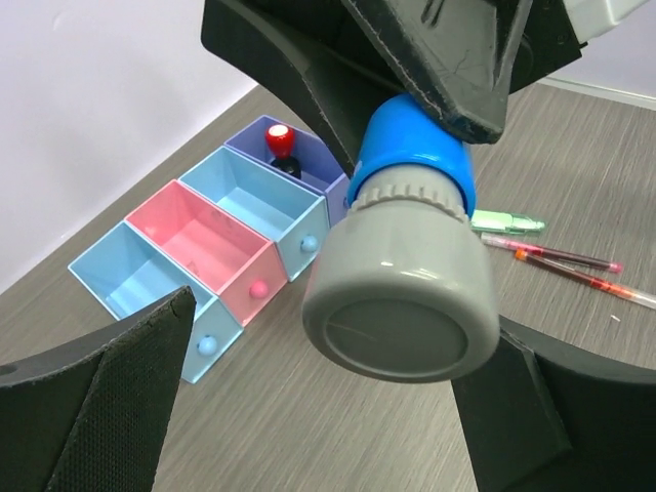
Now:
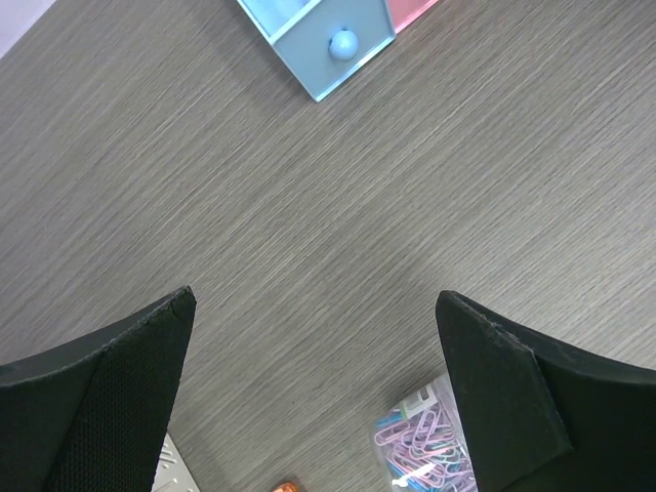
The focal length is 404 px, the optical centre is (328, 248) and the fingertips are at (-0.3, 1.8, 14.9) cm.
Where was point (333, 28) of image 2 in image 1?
[199, 338]
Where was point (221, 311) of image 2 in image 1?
out of view
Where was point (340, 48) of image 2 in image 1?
[205, 349]
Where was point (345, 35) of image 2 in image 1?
[208, 340]
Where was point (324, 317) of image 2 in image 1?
out of view
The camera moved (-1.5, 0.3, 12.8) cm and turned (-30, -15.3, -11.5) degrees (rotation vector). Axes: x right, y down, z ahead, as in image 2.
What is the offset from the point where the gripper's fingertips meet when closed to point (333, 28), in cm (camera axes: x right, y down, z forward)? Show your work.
Same point in image 1: (199, 338)
Lens distortion: small
Without the rotation = (199, 338) rotated by (30, 15.3, 11.5) degrees = (317, 105)
Shift in y = 105 - 28 = 77 px
Pixels from centre = 105 - 248 = -143 px
Depth = (focal length * move down - pixels from centre * move ahead) / shift = (404 * 0.3 - (-143) * 12.8) / 77 = (121.2 - (-1830.4)) / 77 = 1951.6 / 77 = 25.3 cm
Right of the camera = (x - centre x) * depth / focal length = (333 - 328) * 25.3 / 404 = 0.3 cm
Down from the camera = (y - centre y) * depth / focal length = (28 - 248) * 25.3 / 404 = -13.8 cm
From the fingertips = (right, down, depth) - fingertips = (0.3, -13.8, 25.3) - (-0.3, 1.8, 14.9) = (0.6, -15.6, 10.4) cm
Between the fingers? no
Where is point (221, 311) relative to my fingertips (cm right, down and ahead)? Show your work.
Same point in image 1: out of view, so can't triangulate
Depth ≈ 29.5 cm
Right of the camera = (x - centre x) * depth / focal length = (221 - 328) * 29.5 / 404 = -7.8 cm
Down from the camera = (y - centre y) * depth / focal length = (311 - 248) * 29.5 / 404 = 4.6 cm
From the fingertips = (right, down, depth) - fingertips = (-7.8, 4.6, 29.5) - (-0.3, 1.8, 14.9) = (-7.5, 2.8, 14.6) cm
Between the fingers? no
